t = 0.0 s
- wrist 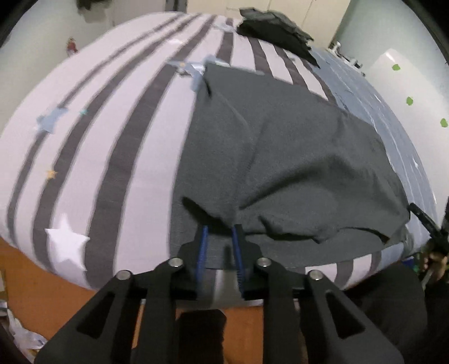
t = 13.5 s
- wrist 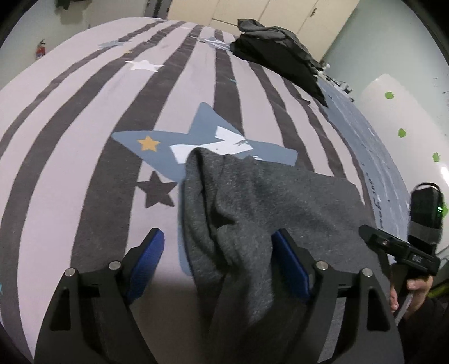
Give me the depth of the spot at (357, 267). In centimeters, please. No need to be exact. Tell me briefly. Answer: It's 11 cm away.
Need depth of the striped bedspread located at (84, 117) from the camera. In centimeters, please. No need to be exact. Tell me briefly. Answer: The camera is 14 cm from the striped bedspread located at (84, 117).
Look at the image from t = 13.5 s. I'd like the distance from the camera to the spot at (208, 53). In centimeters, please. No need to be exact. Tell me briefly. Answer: I'd estimate 35 cm.
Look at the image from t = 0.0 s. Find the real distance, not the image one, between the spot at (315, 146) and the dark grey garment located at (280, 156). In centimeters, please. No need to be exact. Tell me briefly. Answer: Close to 6 cm.
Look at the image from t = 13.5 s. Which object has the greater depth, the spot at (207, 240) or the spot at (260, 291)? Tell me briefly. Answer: The farther one is the spot at (207, 240).
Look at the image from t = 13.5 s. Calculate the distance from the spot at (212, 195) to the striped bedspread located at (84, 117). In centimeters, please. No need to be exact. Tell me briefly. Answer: Somewhere around 17 cm.
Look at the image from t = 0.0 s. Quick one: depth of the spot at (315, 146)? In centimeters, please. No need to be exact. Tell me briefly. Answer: Maybe 20 cm.
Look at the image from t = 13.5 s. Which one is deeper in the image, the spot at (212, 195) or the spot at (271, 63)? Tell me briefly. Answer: It would be the spot at (271, 63).
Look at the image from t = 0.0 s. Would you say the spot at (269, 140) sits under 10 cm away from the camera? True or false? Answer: false
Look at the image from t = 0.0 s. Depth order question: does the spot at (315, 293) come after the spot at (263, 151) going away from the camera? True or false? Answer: false
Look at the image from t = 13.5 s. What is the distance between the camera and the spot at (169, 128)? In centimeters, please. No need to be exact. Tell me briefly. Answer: I'd estimate 17 cm.
